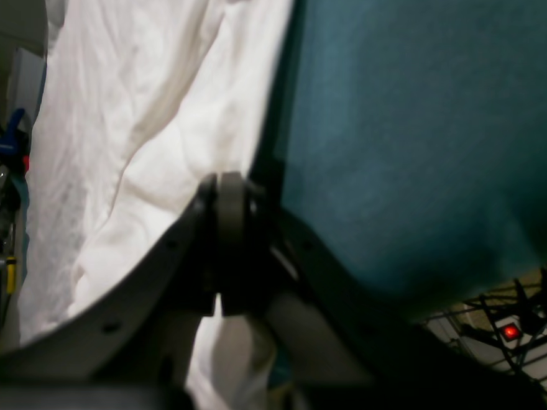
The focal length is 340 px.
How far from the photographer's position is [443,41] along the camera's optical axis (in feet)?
0.298

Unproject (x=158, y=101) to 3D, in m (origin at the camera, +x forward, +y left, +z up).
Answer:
(0.182, 0.063, 0.057)

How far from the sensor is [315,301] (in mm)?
67

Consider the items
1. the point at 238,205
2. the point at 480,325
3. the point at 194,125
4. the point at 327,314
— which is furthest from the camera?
the point at 480,325

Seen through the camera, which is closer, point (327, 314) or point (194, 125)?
point (327, 314)

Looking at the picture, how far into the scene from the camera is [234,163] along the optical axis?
0.126 meters

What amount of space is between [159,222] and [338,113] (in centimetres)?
10.4

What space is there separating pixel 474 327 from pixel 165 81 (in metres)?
0.701

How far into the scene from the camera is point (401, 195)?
0.333ft

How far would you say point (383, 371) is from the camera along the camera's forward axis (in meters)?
0.051

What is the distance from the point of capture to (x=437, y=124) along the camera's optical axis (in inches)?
3.76

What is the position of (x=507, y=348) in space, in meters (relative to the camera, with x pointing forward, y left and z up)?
(0.619, -0.395, -0.245)

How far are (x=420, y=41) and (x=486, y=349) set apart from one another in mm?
707

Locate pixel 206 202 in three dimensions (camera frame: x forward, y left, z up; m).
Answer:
(0.095, 0.019, 0.001)

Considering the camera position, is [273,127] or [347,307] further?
[273,127]

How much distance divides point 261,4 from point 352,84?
4.8 centimetres

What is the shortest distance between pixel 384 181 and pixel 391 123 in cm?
1.6

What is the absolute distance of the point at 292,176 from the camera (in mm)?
116

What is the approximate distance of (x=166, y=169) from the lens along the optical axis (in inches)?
6.28

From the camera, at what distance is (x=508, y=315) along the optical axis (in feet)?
2.049

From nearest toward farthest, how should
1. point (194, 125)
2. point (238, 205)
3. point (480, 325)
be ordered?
1. point (238, 205)
2. point (194, 125)
3. point (480, 325)

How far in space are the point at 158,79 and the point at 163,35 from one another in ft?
0.075

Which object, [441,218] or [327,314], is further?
[441,218]
